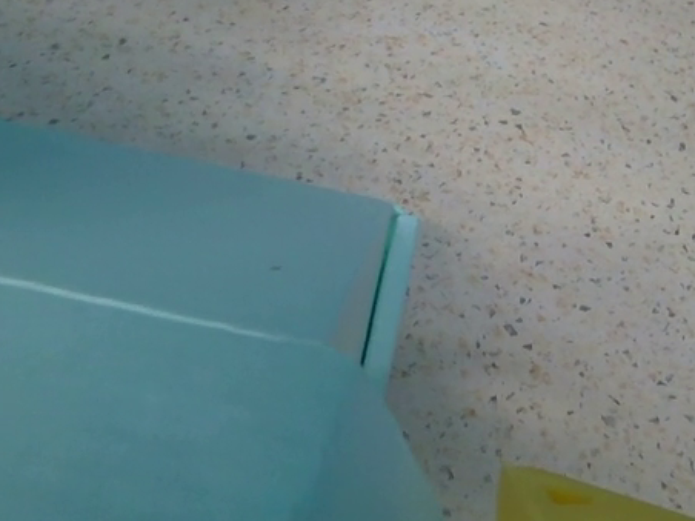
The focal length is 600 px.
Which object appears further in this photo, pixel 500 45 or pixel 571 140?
pixel 500 45

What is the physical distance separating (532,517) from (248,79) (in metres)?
0.222

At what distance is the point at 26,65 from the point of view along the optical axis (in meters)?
0.253

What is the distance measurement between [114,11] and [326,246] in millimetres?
202

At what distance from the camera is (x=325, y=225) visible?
0.150 m

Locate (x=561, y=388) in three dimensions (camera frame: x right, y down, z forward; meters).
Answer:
(0.066, 0.039, 0.181)

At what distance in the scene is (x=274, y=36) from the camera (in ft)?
0.893

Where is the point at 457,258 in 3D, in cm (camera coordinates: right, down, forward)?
(3.8, -0.1, 20.7)

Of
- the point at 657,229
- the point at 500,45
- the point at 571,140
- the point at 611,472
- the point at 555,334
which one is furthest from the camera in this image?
the point at 500,45

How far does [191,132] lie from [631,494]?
7.68 inches

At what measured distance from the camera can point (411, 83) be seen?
0.849 feet

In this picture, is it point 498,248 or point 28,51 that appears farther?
point 28,51

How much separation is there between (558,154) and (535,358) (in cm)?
9.4

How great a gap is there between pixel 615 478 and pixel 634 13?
9.59 inches

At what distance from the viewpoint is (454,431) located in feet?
0.565

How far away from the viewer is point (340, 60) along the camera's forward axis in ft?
0.869

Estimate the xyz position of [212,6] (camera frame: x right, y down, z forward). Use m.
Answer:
(-0.061, -0.116, 0.282)

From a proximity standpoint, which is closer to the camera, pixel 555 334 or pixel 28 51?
pixel 555 334

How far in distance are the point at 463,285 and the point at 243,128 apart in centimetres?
10.6

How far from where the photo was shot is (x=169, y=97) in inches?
9.71

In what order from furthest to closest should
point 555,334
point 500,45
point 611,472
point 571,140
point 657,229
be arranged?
point 500,45 > point 571,140 > point 657,229 > point 555,334 > point 611,472

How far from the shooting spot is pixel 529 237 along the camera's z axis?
0.214 m

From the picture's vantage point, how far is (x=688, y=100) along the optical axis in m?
0.263
